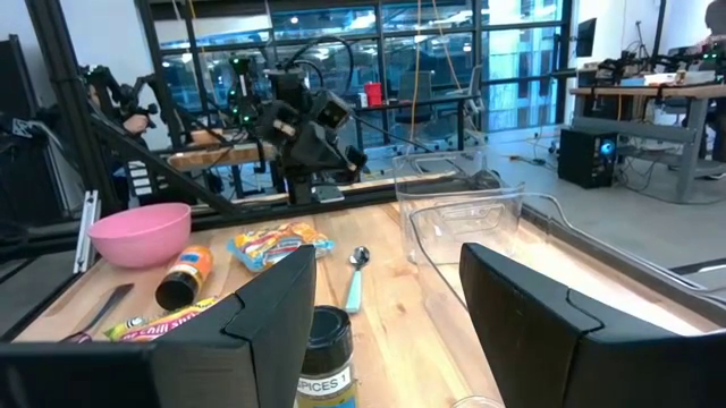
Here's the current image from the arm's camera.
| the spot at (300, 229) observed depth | 55.1 cm |
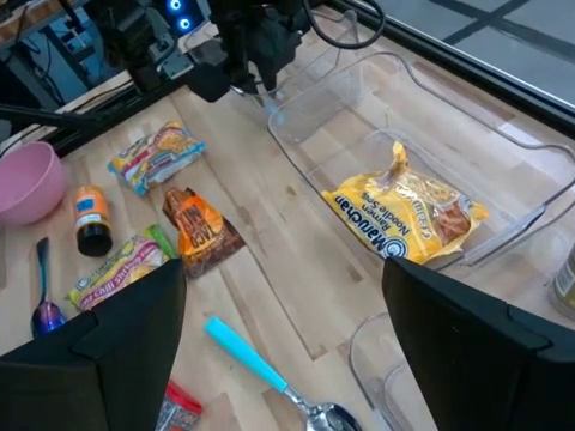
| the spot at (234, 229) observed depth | 48.9 cm |
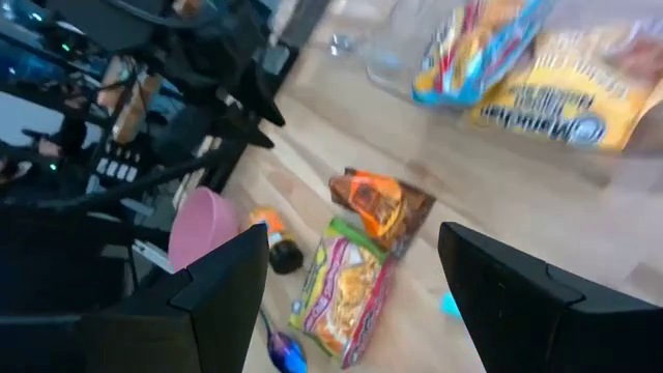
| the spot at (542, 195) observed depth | 29.3 cm |
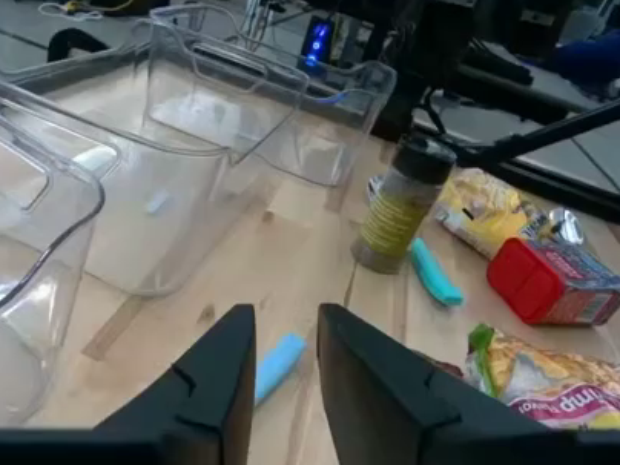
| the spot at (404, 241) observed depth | 40.5 cm |
